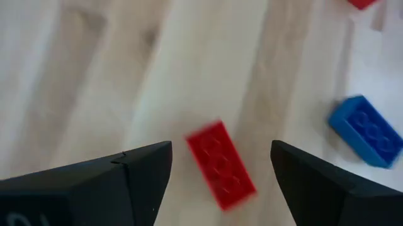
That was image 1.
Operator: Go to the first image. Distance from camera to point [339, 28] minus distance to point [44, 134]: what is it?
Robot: Approximately 6 cm
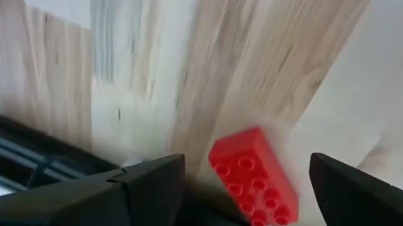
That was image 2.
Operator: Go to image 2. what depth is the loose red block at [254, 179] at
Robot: Approximately 14 cm
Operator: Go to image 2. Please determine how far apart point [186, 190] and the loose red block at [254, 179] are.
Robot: Approximately 8 cm
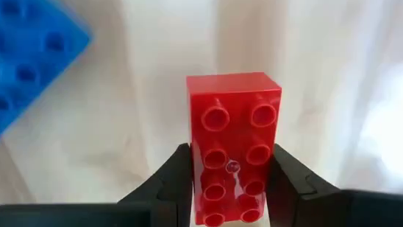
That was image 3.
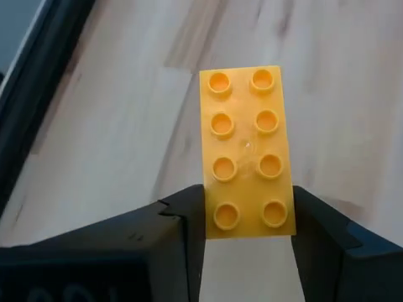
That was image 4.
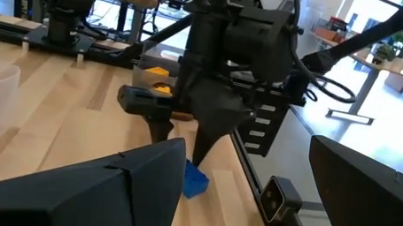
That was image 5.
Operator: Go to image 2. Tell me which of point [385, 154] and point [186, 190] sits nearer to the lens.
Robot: Point [385, 154]
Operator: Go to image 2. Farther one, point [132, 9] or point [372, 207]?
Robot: Point [132, 9]
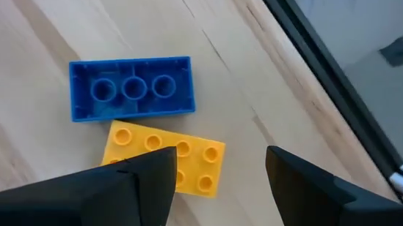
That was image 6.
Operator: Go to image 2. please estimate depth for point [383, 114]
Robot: Approximately 12 cm
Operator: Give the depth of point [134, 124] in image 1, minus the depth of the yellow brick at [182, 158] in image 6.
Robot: 4 cm
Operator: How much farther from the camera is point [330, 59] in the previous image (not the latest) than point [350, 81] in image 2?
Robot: 62 cm
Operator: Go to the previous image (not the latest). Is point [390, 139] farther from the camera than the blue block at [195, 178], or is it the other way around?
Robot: Point [390, 139]
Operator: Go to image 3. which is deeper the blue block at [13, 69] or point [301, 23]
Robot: Point [301, 23]
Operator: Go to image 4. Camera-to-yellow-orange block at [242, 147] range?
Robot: Approximately 10 cm
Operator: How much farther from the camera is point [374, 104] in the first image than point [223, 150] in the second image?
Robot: 6 cm
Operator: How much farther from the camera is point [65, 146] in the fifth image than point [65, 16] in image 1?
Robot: 23 cm
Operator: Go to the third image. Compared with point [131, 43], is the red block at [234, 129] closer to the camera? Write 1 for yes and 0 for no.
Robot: 1
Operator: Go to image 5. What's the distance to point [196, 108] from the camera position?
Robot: Approximately 33 cm
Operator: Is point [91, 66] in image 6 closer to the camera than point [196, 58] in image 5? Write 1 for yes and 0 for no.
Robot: 1
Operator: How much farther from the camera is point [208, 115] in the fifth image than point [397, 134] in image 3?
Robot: 9 cm
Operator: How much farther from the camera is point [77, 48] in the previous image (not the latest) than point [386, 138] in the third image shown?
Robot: 43 cm
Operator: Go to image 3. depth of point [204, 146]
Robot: Approximately 9 cm
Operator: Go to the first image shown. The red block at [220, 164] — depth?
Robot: Approximately 16 cm
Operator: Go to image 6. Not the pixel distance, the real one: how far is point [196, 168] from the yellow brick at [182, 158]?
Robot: Approximately 1 cm
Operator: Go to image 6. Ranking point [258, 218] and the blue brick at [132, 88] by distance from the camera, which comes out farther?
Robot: Point [258, 218]
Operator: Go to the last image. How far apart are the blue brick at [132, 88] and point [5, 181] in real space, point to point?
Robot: Approximately 9 cm
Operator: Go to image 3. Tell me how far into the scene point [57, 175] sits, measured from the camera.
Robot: Approximately 14 cm
